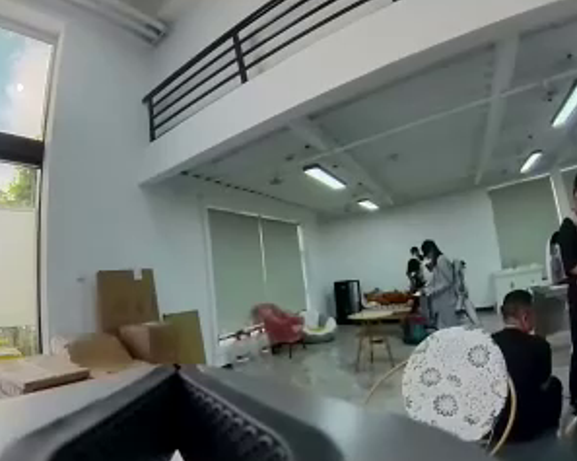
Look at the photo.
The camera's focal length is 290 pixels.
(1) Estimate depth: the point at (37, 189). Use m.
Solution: 2.25 m.
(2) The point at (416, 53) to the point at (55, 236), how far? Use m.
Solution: 3.31 m.
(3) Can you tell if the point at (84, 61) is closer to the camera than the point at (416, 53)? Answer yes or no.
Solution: No.
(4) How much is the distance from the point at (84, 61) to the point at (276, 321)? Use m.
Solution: 4.71 m.
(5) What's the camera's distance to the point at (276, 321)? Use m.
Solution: 4.76 m.
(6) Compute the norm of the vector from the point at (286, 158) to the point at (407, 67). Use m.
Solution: 2.10 m.
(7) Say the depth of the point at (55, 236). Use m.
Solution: 2.17 m.
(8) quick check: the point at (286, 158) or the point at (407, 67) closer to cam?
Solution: The point at (407, 67).
